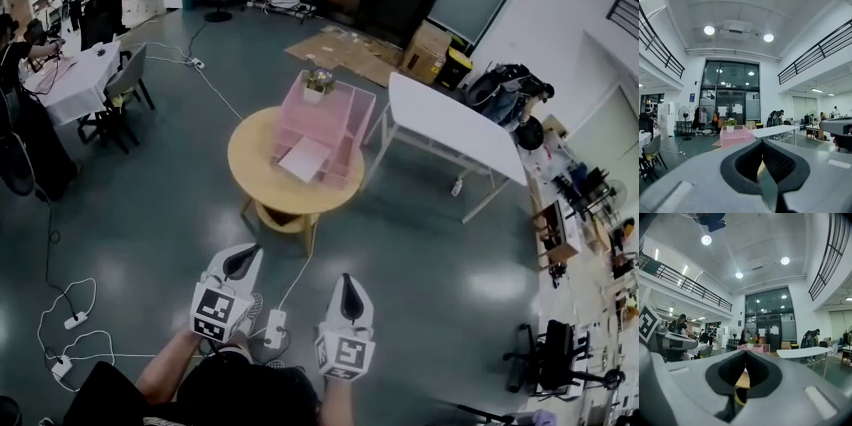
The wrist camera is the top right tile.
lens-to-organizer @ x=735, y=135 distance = 0.69 m
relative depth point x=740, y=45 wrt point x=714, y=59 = -0.57 m
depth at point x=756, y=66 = 4.69 m
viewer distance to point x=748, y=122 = 3.90 m
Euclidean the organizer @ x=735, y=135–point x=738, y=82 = 4.13 m
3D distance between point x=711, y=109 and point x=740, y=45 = 3.93 m
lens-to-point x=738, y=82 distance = 4.43 m
